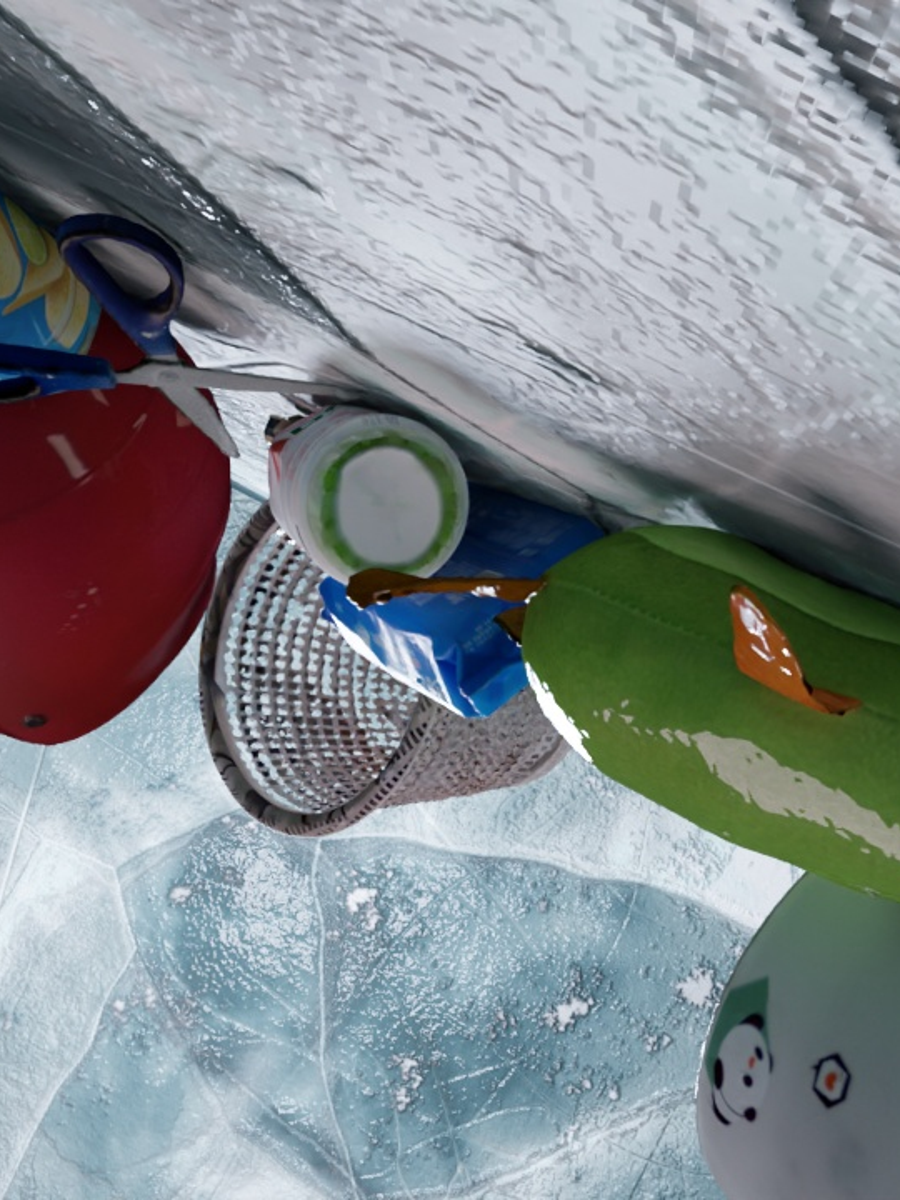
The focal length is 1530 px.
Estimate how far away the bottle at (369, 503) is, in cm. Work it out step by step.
Endpoints: (268, 493), (469, 493)
Actual size ≈ 8.7 cm
Size in pixels = 469 - 268 = 201 px
Depth = focal length × actual size / size in pixels = 1530 × 8.7 / 201 = 66.2 cm
